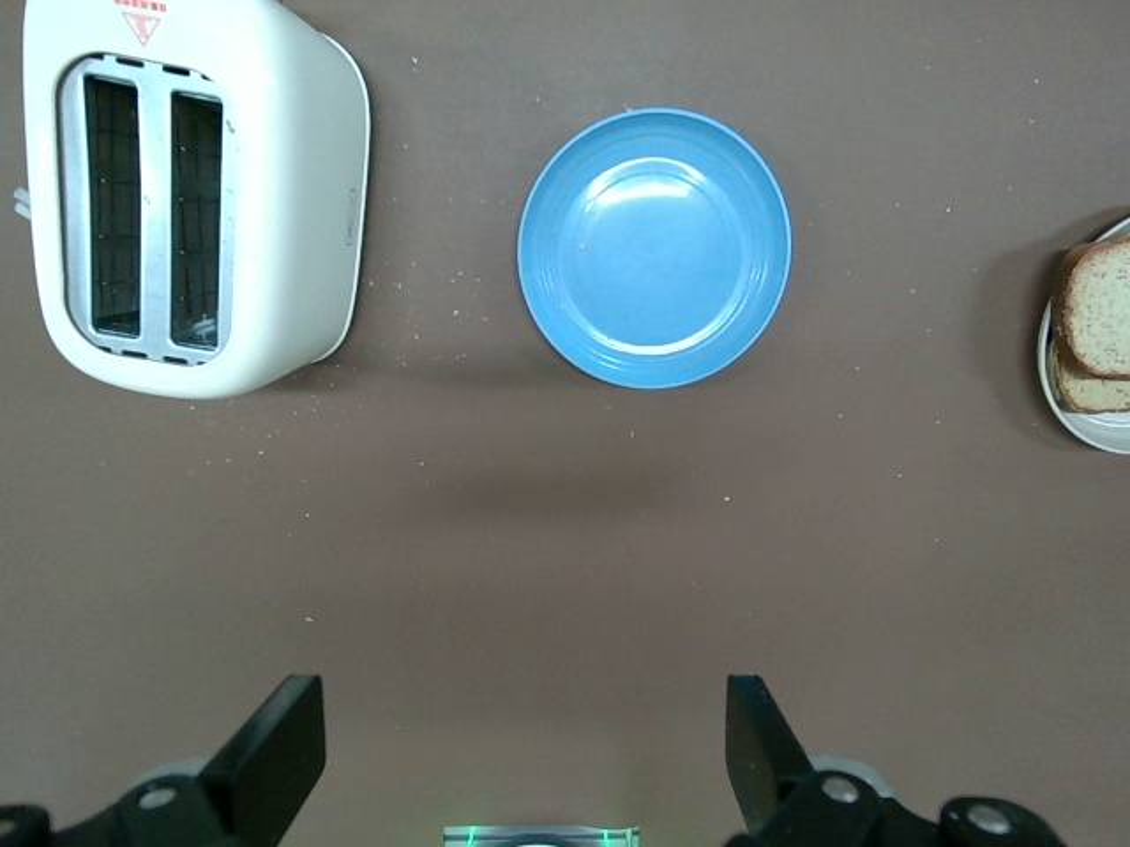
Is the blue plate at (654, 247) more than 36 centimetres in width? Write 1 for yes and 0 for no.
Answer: 0
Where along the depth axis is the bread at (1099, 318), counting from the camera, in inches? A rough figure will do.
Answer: ~19 inches
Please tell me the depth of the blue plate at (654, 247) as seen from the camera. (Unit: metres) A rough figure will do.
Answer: ~0.51 metres
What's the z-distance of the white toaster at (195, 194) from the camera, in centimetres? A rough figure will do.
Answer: ~37 centimetres
